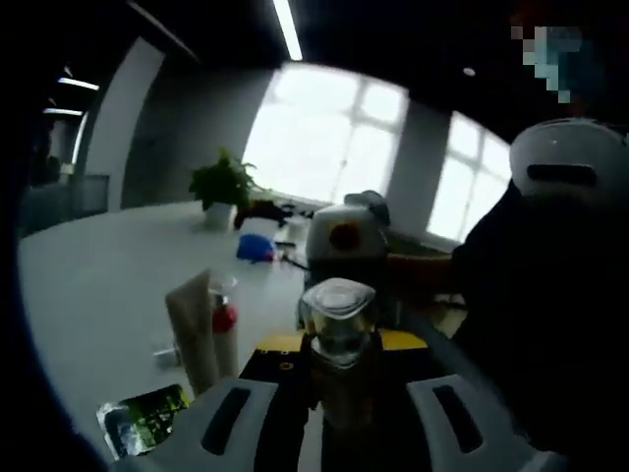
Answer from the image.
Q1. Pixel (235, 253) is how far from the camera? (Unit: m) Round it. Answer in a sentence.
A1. Measured from the camera, pixel (235, 253) is 0.67 metres away.

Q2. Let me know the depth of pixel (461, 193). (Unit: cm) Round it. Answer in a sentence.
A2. From where the picture was taken, pixel (461, 193) is about 219 centimetres away.

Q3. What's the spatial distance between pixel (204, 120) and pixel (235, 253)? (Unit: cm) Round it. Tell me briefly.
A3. Straight-line distance, pixel (204, 120) to pixel (235, 253): 226 centimetres.

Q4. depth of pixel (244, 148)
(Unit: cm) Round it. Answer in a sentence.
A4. Pixel (244, 148) sits 201 centimetres from the camera.

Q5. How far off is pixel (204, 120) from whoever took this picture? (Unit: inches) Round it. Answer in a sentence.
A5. From the lens, pixel (204, 120) is about 72 inches away.

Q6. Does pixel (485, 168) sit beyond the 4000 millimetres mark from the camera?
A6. No.

